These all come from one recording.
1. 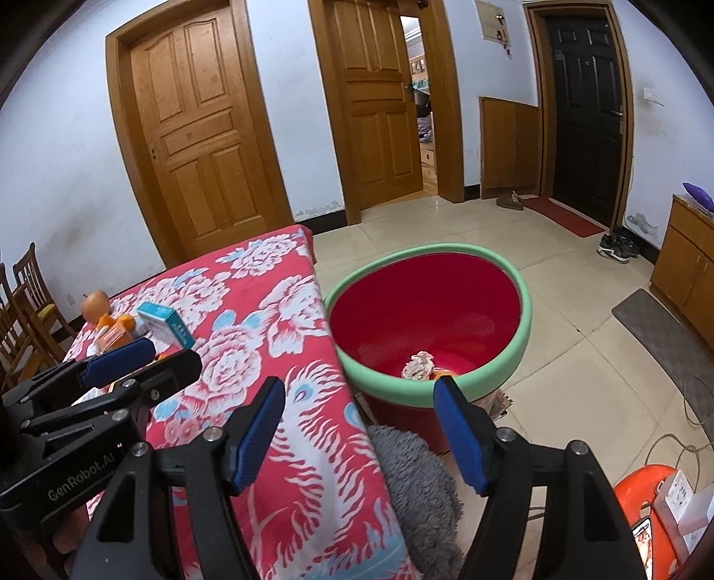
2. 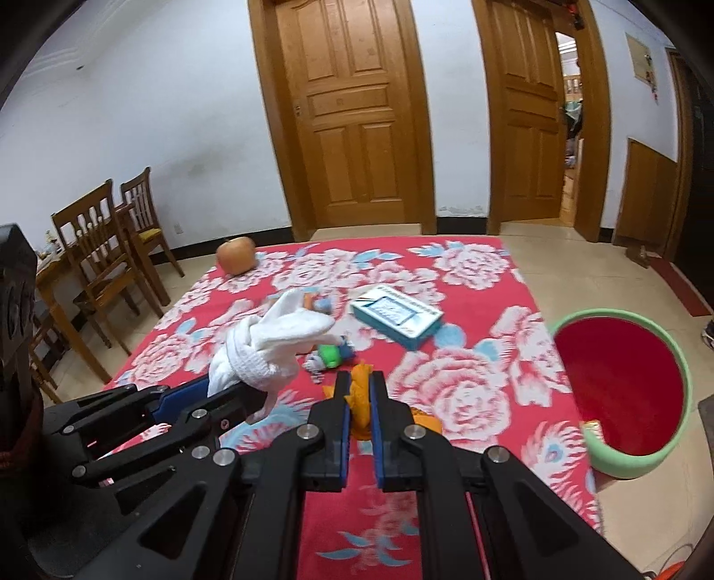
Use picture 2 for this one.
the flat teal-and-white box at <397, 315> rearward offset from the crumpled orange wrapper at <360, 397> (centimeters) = 16.6
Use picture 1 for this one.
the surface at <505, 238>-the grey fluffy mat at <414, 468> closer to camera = grey fluffy mat at <414, 468>
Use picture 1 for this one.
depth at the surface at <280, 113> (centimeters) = 124.8
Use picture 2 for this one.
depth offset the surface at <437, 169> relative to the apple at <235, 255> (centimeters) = 101.4
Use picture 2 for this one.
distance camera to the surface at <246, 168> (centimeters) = 156.6
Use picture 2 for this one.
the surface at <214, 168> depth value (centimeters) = 157.6
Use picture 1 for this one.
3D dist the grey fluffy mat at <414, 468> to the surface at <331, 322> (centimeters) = 19.5
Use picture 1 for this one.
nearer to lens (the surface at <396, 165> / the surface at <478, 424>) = surface at <478, 424>
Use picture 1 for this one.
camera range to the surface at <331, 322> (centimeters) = 32.6
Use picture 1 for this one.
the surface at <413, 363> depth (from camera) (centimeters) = 47.6
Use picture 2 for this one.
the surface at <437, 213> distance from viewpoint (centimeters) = 161.2
